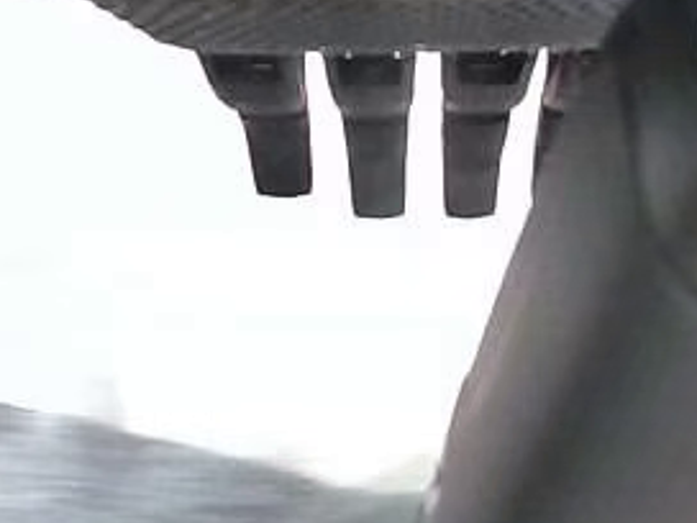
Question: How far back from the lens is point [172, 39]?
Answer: That's 79mm.

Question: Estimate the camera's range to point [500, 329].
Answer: Somewhere near 70mm.

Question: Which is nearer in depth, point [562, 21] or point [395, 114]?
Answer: Closer: point [562, 21]

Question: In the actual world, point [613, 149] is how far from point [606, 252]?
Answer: The distance is about 7mm.

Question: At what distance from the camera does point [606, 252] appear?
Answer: The camera is 53mm from point [606, 252].

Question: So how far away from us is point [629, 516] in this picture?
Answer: 60mm or so.

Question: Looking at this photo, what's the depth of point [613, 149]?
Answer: The depth is 53mm.

